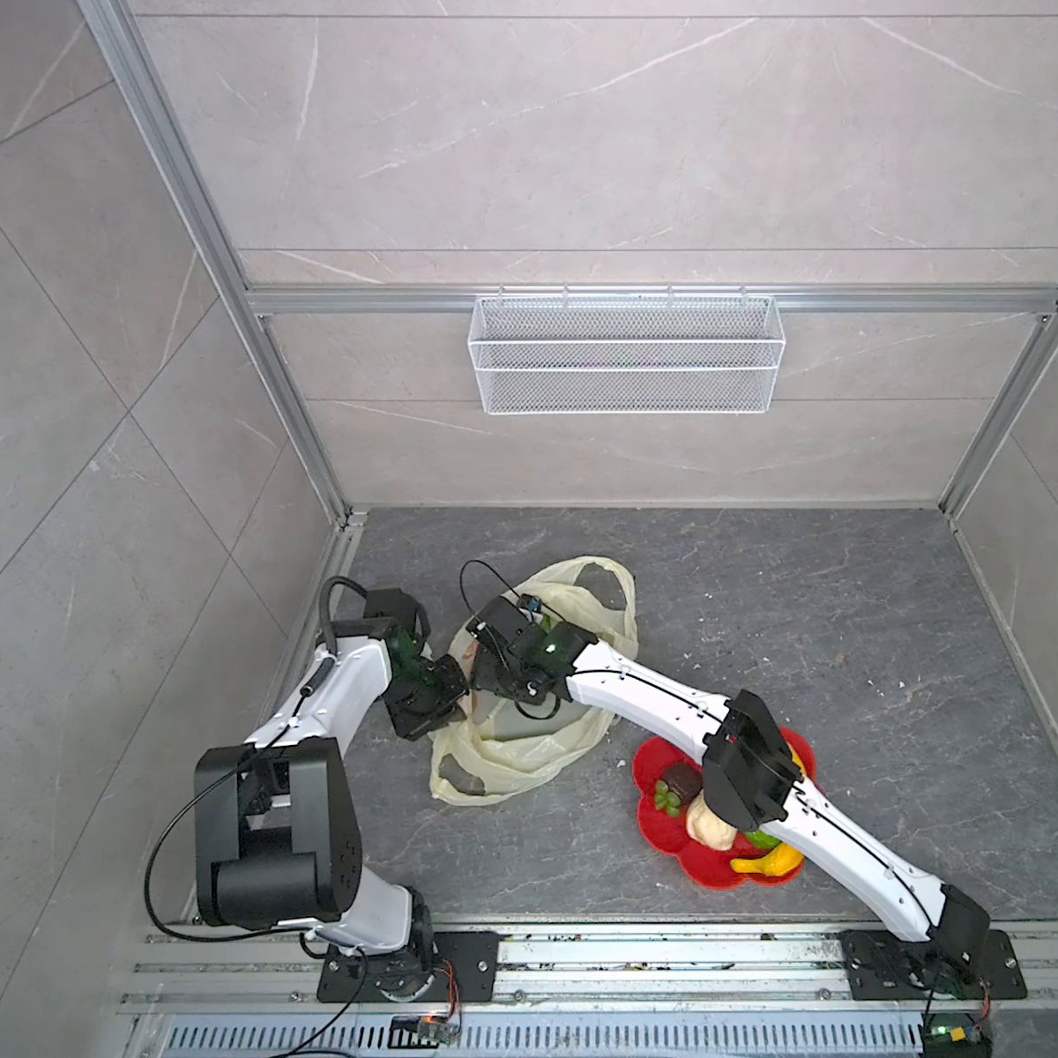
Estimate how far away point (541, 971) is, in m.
0.76
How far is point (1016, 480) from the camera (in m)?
1.08
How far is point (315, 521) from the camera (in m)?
1.21
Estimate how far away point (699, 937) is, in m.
0.78
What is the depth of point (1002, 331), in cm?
98.6
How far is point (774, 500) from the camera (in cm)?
125.3
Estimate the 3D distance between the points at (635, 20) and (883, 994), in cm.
111.8
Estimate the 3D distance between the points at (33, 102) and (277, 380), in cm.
42.8
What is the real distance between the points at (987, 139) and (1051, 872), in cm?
92.3
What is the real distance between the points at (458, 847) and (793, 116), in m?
1.00
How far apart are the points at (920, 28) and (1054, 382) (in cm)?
55.5
